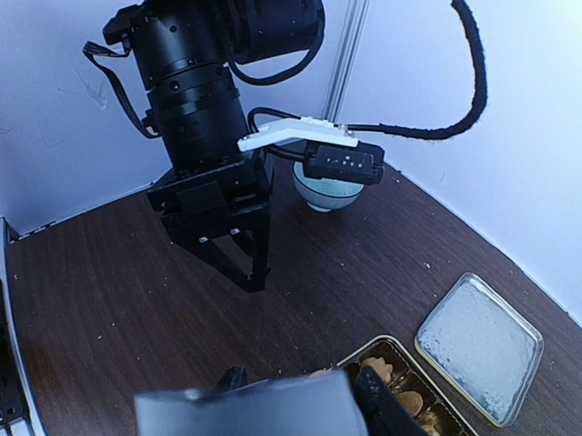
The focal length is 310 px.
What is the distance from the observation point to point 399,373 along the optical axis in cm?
26.7

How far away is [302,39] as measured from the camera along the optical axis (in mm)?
188

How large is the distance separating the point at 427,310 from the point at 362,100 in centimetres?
48.0

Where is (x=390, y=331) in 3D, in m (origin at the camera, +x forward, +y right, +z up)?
(0.349, 0.116, -0.141)

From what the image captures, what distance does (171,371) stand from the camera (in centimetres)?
26.7

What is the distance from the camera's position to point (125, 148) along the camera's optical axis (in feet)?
1.434

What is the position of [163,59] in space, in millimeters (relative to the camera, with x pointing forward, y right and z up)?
(150, -76, 89)

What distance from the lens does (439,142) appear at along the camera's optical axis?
0.556 metres

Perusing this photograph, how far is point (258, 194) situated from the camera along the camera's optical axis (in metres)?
0.181

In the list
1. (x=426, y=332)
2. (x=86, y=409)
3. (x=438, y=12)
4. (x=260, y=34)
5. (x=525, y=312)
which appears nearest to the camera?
(x=260, y=34)

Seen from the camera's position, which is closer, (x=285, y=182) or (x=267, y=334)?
(x=267, y=334)

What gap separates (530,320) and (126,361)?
1.904ft

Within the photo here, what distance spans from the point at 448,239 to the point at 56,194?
0.664 m

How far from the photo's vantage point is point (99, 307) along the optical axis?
29.4 centimetres

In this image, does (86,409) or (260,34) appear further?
(86,409)

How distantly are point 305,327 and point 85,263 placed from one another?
287 millimetres

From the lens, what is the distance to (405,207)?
538 mm
